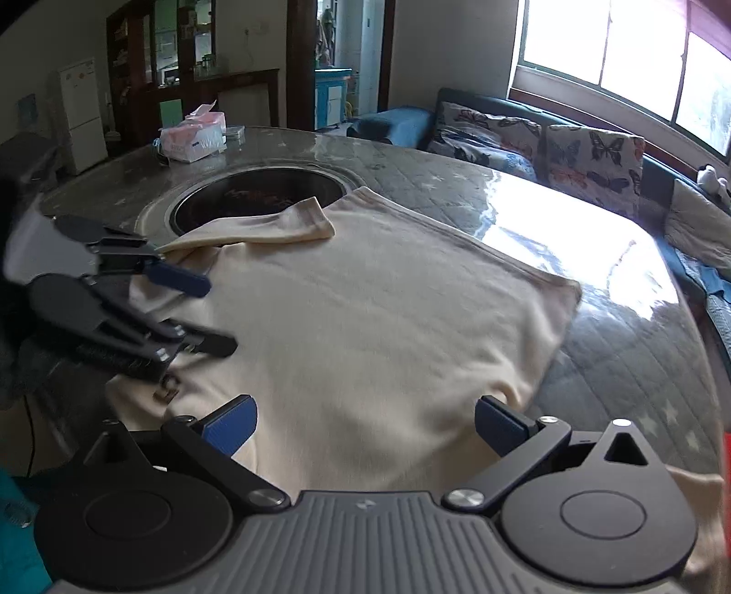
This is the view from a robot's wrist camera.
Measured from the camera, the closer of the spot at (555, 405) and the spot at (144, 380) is the spot at (144, 380).
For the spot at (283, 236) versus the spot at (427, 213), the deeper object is the spot at (427, 213).
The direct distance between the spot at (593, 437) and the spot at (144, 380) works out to 20cm.
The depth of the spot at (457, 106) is 162cm.
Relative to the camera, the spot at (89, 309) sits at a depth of 14cm.
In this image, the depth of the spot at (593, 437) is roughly 7cm.
